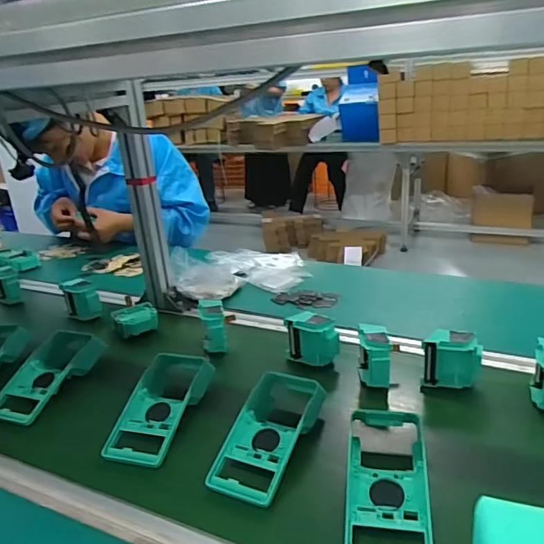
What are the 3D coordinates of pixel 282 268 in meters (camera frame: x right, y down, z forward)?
(0.024, -0.009, 1.124)

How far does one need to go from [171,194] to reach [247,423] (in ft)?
3.302

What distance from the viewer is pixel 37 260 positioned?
4.807 feet

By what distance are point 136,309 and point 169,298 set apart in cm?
9.6

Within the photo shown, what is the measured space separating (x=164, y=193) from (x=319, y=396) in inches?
39.82

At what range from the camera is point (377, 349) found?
703mm

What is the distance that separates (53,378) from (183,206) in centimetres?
83.1

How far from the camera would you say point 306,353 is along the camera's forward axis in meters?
0.821

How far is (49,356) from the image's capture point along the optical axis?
85.5 cm

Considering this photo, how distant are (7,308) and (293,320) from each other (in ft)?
2.859

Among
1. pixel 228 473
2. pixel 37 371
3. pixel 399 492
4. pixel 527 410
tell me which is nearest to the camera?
pixel 399 492

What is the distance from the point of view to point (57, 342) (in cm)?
86.6

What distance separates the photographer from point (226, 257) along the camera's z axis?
1171 mm

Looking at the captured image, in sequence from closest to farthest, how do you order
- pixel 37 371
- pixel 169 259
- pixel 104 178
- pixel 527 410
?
pixel 527 410 < pixel 37 371 < pixel 169 259 < pixel 104 178

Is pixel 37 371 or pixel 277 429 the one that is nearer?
pixel 277 429

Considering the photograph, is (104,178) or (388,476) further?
(104,178)

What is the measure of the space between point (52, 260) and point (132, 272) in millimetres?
323

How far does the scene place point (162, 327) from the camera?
40.84 inches

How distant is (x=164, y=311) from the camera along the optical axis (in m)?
1.049

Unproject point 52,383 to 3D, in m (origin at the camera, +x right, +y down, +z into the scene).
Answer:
(-0.344, 0.174, 0.776)

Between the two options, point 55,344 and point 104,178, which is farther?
point 104,178

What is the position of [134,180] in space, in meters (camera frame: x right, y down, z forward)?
(-0.261, -0.174, 0.941)

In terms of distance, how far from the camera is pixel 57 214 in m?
1.507
